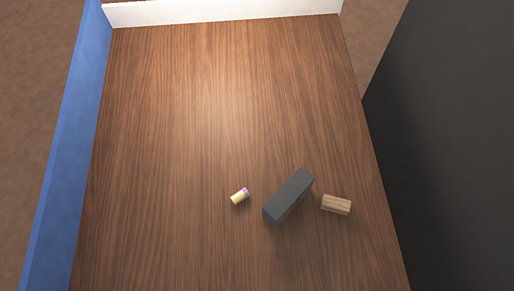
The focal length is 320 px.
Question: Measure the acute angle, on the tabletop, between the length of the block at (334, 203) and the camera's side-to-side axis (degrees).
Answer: 16 degrees

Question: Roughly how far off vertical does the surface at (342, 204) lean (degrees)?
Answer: 90 degrees

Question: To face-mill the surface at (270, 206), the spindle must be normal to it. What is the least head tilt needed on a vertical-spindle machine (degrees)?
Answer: 0 degrees

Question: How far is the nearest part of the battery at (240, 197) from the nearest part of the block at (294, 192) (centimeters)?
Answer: 7.6 cm

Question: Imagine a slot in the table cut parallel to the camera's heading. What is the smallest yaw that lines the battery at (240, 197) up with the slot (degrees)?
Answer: 57 degrees

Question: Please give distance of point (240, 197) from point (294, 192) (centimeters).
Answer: 18.8 cm

